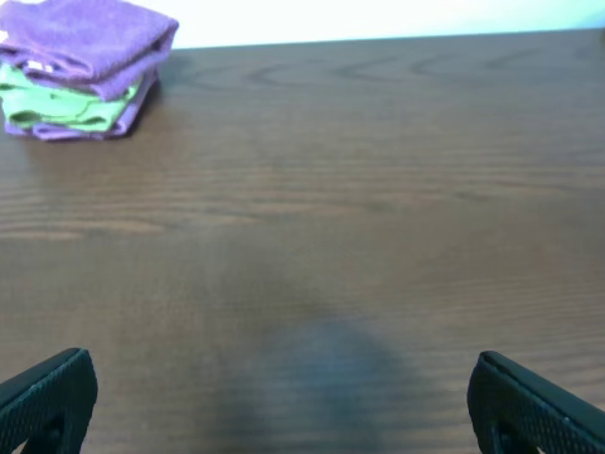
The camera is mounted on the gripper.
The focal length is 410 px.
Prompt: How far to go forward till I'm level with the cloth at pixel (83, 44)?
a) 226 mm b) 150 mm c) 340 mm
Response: c)

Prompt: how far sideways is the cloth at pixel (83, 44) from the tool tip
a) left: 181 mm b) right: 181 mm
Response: a)

